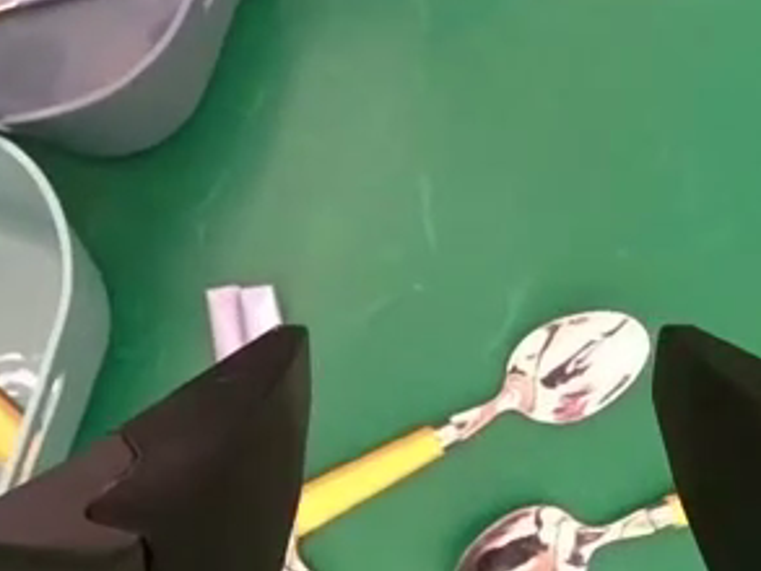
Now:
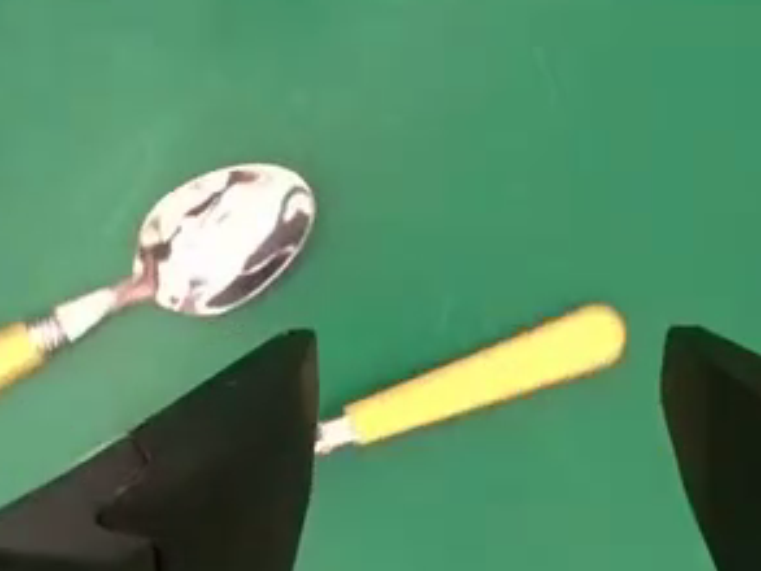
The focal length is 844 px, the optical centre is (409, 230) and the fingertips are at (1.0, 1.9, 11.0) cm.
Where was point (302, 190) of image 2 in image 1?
[639, 334]
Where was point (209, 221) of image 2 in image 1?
[559, 353]
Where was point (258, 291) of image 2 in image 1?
[598, 408]
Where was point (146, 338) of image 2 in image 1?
[512, 440]
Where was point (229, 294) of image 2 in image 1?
[575, 409]
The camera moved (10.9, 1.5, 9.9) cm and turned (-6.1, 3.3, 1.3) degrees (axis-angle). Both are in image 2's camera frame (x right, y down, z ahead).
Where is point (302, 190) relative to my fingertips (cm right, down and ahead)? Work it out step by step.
Match in image 1: (639, 334)
Lens distortion: small
With the camera's turn undone = (639, 334) rotated by (6.1, -3.3, -1.3) degrees = (587, 238)
Shift in x = 587 - 302 = 285 px
Pixels from centre = 587 - 409 = 178 px
Depth = (focal length · move right - pixels from centre · move ahead) / shift = (844 · 10.9 - 178 · 9.9) / 285 = (9199.6 - 1762.2) / 285 = 7437.4 / 285 = 26.1 cm
Right of the camera = (x - centre x) · depth / focal length = (302 - 409) · 26.1 / 844 = -3.3 cm
Down from the camera = (y - centre y) · depth / focal length = (190 - 230) · 26.1 / 844 = -1.2 cm
From the fingertips = (right, down, depth) - fingertips = (-3.3, -1.2, 26.1) - (1.0, 1.9, 11.0) = (-4.3, -3.1, 15.1) cm
Between the fingers? no
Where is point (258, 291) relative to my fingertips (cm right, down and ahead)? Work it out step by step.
Match in image 1: (598, 408)
Lens distortion: small
With the camera's turn undone = (598, 408) rotated by (6.1, -3.3, -1.3) degrees = (548, 311)
Shift in x = 548 - 258 = 290 px
Pixels from centre = 548 - 409 = 139 px
Depth = (focal length · move right - pixels from centre · move ahead) / shift = (844 · 10.9 - 139 · 9.9) / 290 = (9199.6 - 1376.1) / 290 = 7823.5 / 290 = 27.0 cm
Right of the camera = (x - centre x) · depth / focal length = (258 - 409) · 27.0 / 844 = -4.8 cm
Down from the camera = (y - centre y) · depth / focal length = (291 - 230) · 27.0 / 844 = 2.0 cm
From the fingertips = (right, down, depth) - fingertips = (-4.8, 2.0, 27.0) - (1.0, 1.9, 11.0) = (-5.8, 0.1, 16.0) cm
Between the fingers? no
